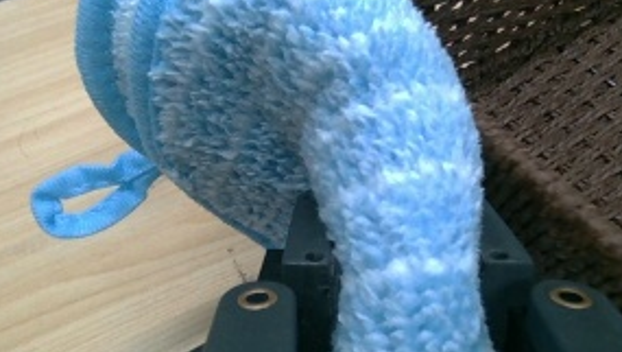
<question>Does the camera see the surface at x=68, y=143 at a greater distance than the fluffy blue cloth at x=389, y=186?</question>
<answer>yes</answer>
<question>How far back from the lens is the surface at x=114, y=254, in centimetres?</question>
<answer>22.7</answer>
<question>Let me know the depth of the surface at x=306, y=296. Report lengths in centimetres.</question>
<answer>7.6</answer>
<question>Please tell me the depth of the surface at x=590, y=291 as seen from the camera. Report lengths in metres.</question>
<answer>0.070</answer>
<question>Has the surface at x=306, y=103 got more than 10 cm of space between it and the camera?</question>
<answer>no</answer>
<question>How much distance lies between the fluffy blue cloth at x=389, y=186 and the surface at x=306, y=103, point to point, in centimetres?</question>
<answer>2.0</answer>
